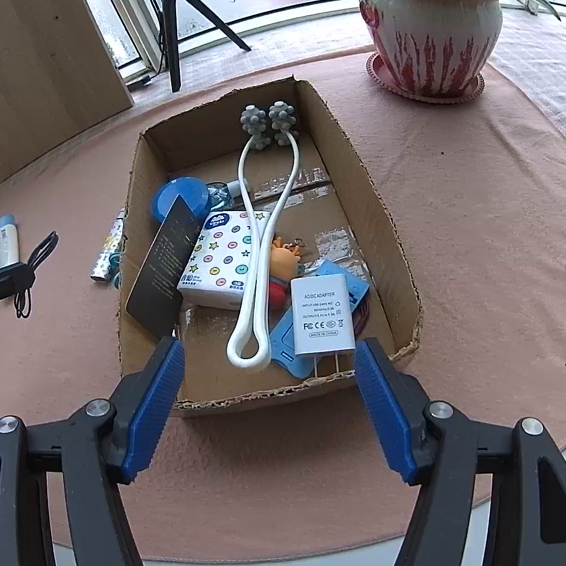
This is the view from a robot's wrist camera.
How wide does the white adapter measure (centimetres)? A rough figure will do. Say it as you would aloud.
Three centimetres
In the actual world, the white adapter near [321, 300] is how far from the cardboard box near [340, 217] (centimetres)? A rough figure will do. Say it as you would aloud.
Nine centimetres
